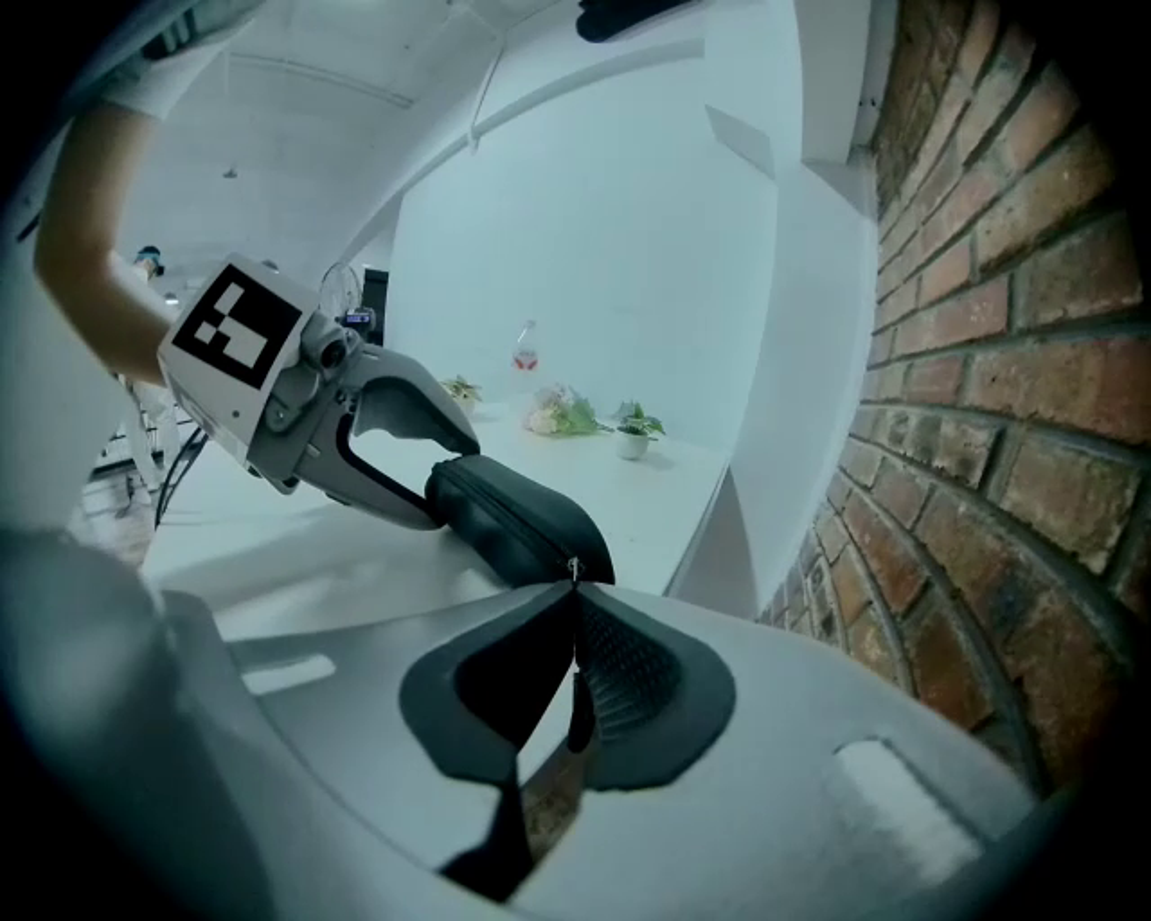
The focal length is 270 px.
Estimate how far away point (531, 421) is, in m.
0.496
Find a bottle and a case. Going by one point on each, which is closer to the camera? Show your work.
Bottle: pixel (527, 348), depth ≈ 61.3 cm
Case: pixel (511, 511), depth ≈ 14.4 cm
Depths: 14.4 < 61.3
Closer: case
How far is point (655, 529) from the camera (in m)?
0.250
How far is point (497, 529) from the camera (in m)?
0.142
